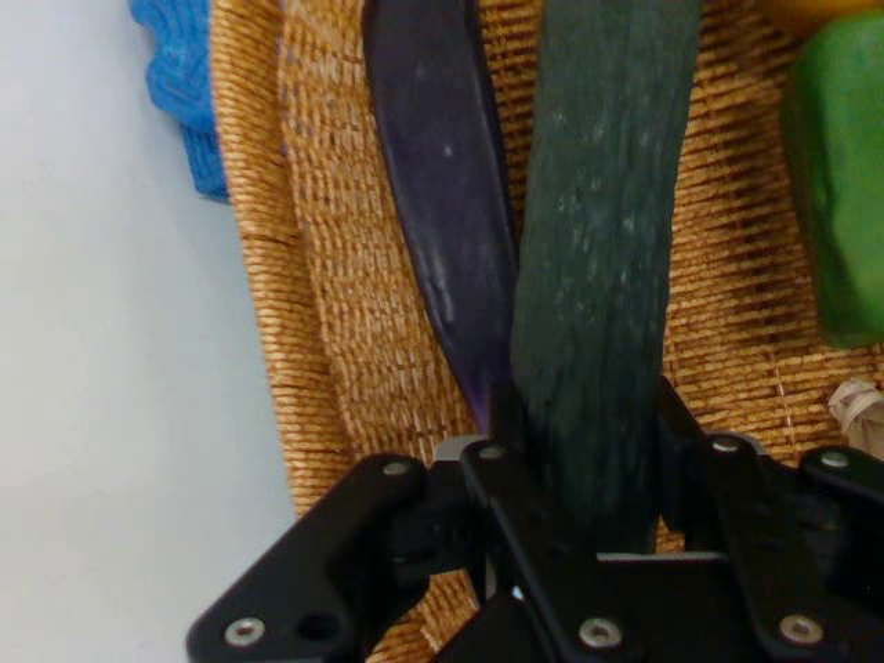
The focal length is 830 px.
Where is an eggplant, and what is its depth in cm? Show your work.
Pixel: (439, 137)
Edges: (399, 221), (507, 201)
Size in pixels = sqrt((507 - 399)**2 + (221 - 201)**2) = 110 px
Physical size ~ 3.4 cm
Distance = focal length * physical size / size in pixels = 830 * 3.4 / 110 = 25.7 cm
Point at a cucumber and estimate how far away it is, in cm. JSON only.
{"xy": [618, 61], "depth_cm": 15.9}
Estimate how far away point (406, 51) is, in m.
0.257
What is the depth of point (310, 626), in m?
0.107
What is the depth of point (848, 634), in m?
0.094
